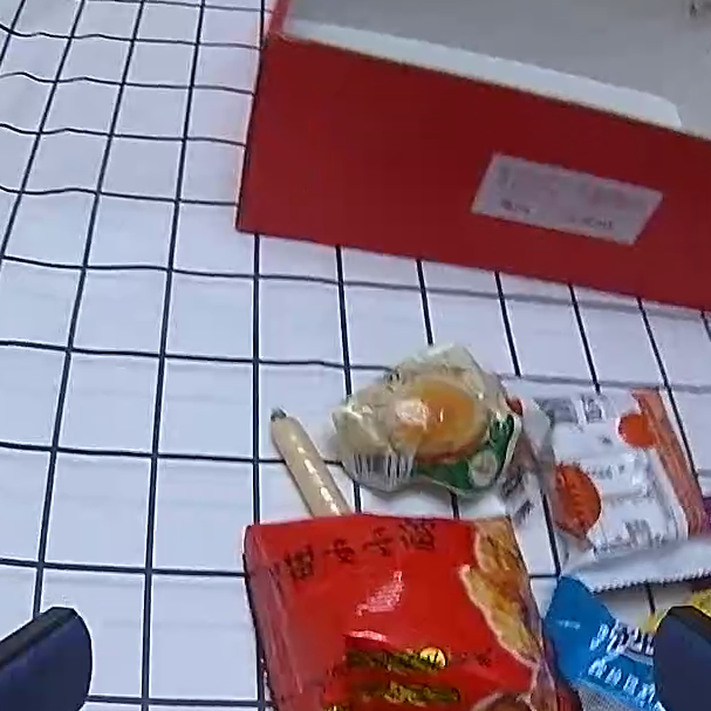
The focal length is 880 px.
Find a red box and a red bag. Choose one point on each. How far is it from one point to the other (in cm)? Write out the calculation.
Red box: at (484, 82), depth ~ 31.8 cm
Red bag: at (398, 631), depth ~ 24.3 cm
Gap across the image ~ 19.1 cm
Depth gap = 31.8 - 24.3 = 7.5 cm
Distance = sqrt(gap across the image**2 + depth gap**2) = sqrt(19.1**2 + 7.5**2) = 20.5 cm
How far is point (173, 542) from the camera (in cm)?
30.1
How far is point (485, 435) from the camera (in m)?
0.32
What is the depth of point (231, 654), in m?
0.28
